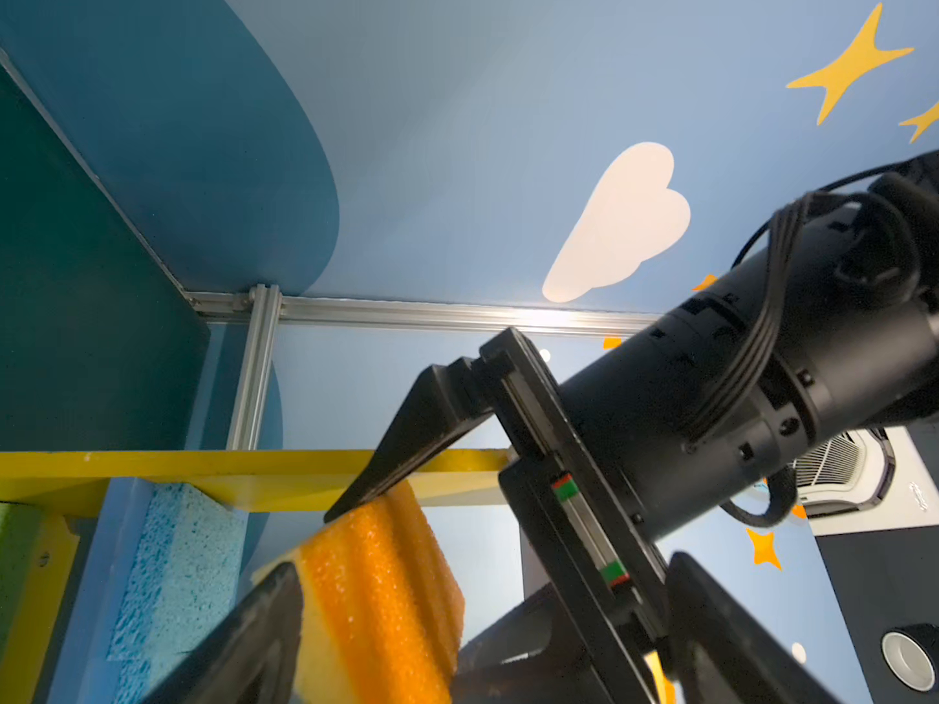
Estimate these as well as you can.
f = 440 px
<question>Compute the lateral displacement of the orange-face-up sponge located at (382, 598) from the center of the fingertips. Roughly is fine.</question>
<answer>Left by 1 inch</answer>
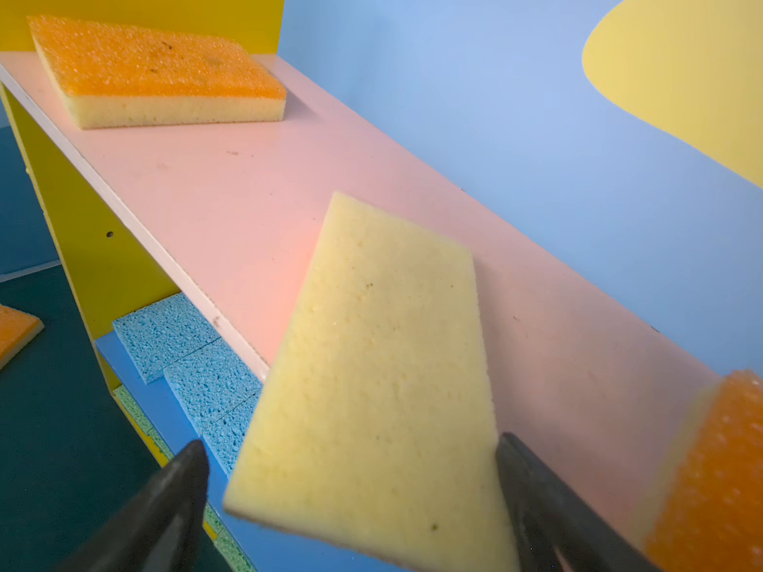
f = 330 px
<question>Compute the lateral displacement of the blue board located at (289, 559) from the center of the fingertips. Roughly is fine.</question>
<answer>Left by 2 inches</answer>
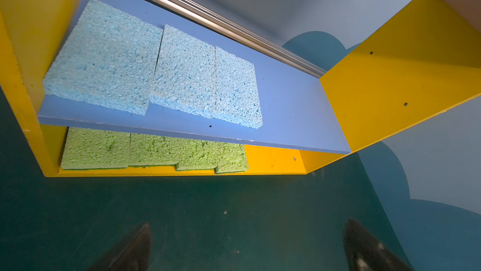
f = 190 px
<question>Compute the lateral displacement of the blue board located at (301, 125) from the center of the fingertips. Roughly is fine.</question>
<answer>Right by 4 inches</answer>
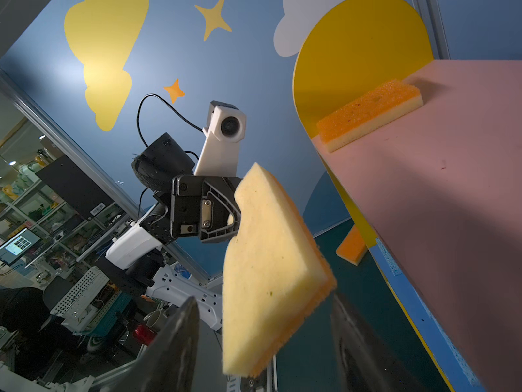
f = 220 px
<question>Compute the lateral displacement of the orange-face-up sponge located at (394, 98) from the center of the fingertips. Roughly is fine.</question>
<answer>Right by 6 inches</answer>
